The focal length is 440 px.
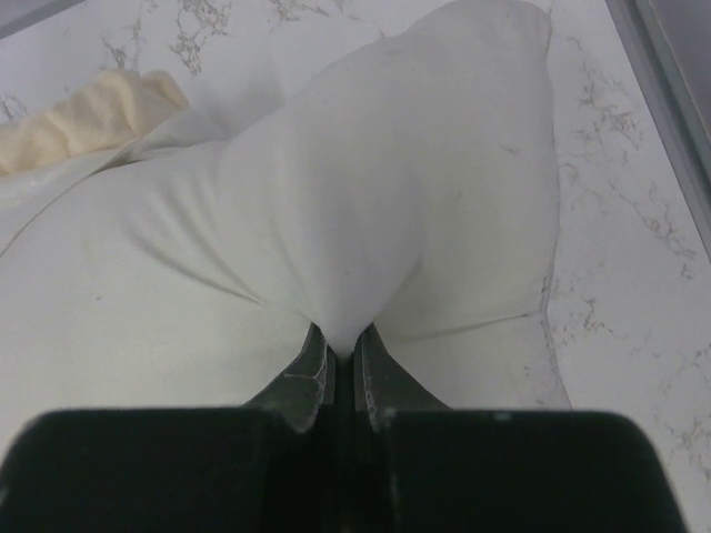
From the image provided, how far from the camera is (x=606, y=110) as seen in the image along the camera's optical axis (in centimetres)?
34.5

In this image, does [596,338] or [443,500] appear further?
[596,338]

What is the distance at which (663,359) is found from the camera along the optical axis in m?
0.318

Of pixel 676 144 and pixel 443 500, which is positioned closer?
pixel 443 500

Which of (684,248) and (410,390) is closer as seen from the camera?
(410,390)

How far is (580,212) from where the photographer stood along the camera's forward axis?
341 millimetres

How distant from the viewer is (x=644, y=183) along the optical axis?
33.3 cm

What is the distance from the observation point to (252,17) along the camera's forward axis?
1.388 ft

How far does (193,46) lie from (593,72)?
37.2 cm

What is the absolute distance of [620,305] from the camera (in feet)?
1.077

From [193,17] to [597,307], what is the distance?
1.523 ft

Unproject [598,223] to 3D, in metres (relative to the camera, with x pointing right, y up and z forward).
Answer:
(0.191, 0.034, 0.337)

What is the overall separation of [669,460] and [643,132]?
0.809 ft

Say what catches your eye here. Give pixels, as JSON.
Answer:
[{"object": "pillow", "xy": [367, 167]}]

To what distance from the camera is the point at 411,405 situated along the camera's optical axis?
77 mm

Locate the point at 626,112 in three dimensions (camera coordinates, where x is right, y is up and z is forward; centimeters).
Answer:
(21.6, 12.3, 34.1)

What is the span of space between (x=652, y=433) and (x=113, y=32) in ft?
2.035

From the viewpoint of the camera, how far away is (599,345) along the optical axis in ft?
1.078
